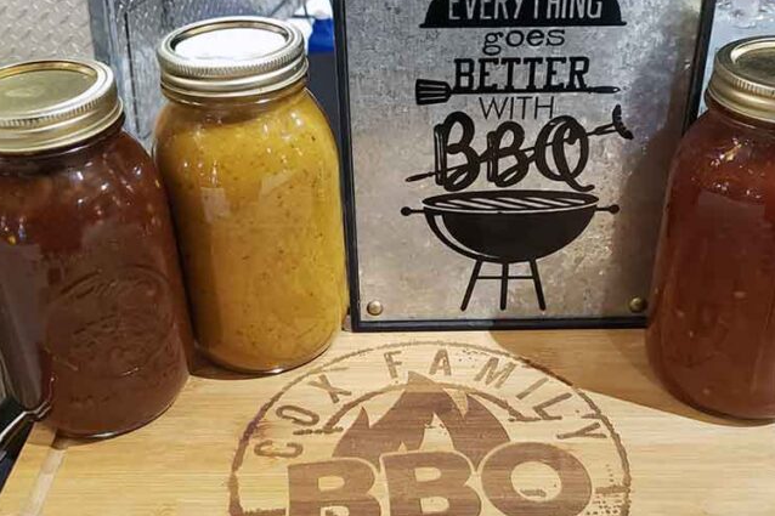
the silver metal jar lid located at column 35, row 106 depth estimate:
63.2 centimeters.
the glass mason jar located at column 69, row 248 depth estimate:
64.2 centimeters.
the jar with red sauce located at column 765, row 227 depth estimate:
65.0 centimeters.
